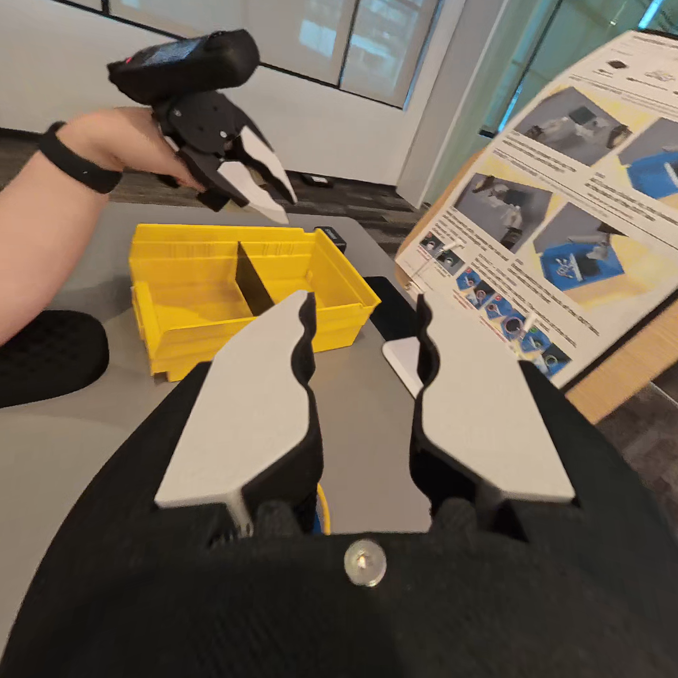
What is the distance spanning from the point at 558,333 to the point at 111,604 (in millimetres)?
411

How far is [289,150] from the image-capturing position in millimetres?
2950

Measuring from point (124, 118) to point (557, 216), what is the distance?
442mm

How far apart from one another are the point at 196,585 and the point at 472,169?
527mm

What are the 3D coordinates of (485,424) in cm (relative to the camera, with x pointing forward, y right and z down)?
(7.4, 3.2, 1.8)

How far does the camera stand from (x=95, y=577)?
59 mm

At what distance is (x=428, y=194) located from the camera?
3644mm

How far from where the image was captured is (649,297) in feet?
1.009

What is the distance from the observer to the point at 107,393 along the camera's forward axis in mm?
428

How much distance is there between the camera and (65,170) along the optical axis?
0.339m

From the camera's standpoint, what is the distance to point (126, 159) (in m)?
0.336

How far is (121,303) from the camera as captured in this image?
527 mm

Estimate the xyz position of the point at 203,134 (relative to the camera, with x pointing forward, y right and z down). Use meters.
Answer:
(0.321, -0.120, -0.187)

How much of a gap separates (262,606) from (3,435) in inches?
17.47

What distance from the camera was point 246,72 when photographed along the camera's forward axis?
0.867 feet

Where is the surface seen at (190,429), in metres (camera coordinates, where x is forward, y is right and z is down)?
(0.080, -0.030, 0.018)
